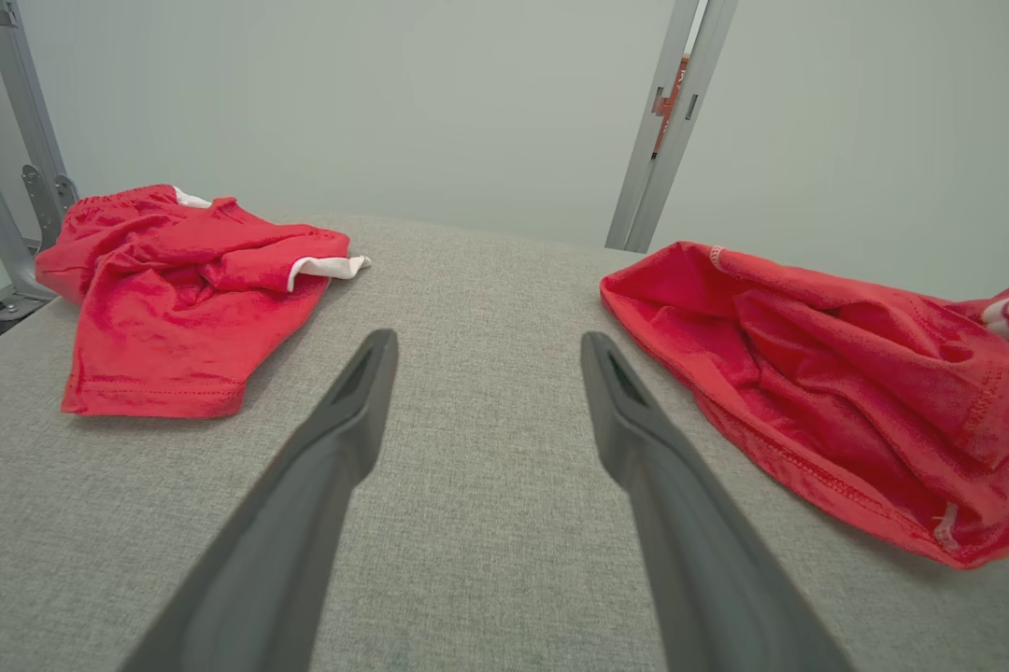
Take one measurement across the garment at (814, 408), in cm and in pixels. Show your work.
Real size: about 11.8 cm
Edges: (777, 479), (881, 286)
Size in the image = sqrt((881 - 777)^2 + (479 - 286)^2) = 219 px
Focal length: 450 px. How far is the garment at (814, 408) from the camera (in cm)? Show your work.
Distance from the camera = focal length * real size / size in the image = 450 * 11.8 / 219 = 24.2 cm
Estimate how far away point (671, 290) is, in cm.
32.0
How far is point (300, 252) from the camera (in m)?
0.308
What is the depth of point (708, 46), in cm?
62.2
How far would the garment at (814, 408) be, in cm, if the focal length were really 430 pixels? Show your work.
Distance from the camera = focal length * real size / size in the image = 430 * 11.8 / 219 = 23.2 cm
